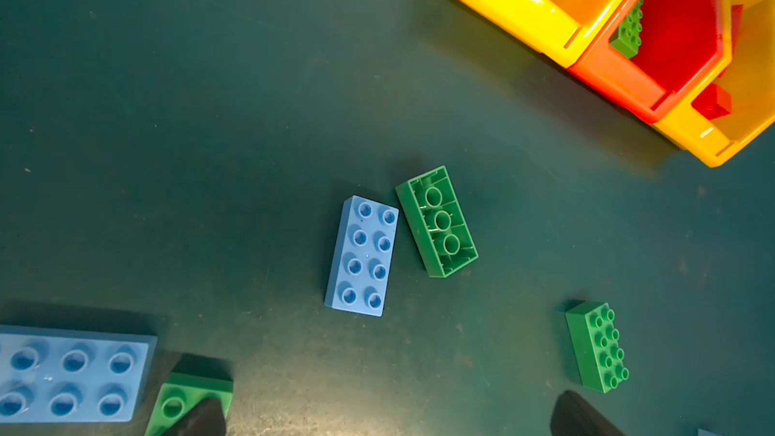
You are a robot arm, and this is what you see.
(1) The blue brick at [18, 374] is where the green brick at [431, 207] needs to go. Does it have to move closer to the camera or farther from the camera?
Options: farther | closer
Solution: closer
(2) With respect to the image's vertical axis, is the light blue lego at [360, 272] displaced down or up from the blue brick at [18, 374]?
Options: up | down
Solution: up
(3) Based on the image, should the gripper go right or left to steer clear of the green brick at [431, 207]?
Options: right | left
Solution: left
(4) Hey, in this wrist-cam shot, is the blue brick at [18, 374] down or up from the green brick at [431, 207]?
Options: down | up
Solution: down
(5) Does the hand show up to the left of the blue brick at [18, 374] in the frame?
Options: No | Yes
Solution: No
(6) Which side of the image would the light blue lego at [360, 272] move toward on its way to the blue brick at [18, 374], the left or the right?
Options: left | right
Solution: left
